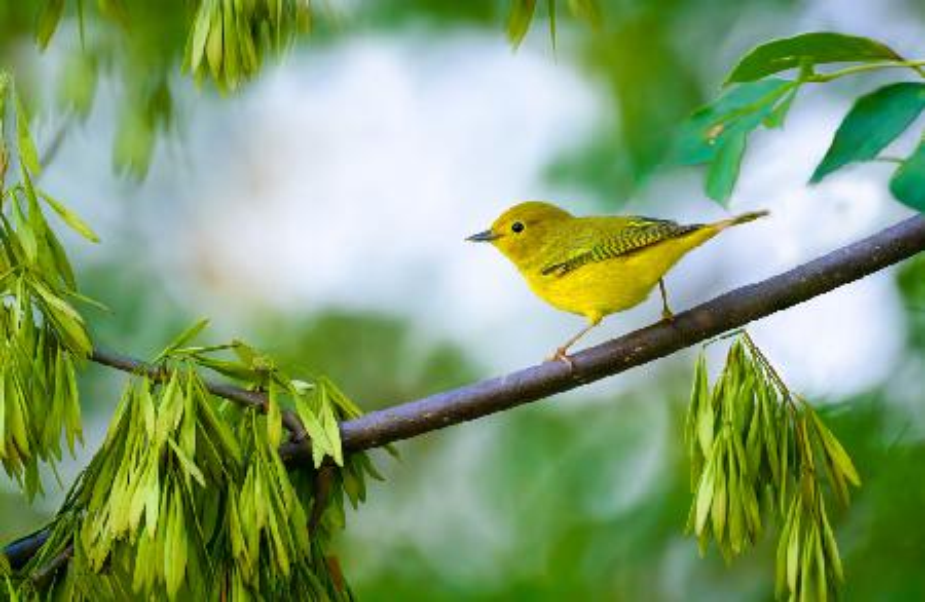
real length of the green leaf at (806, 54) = 6.4 cm
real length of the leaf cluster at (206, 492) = 15.5 cm
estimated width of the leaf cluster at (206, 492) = 10.8 cm
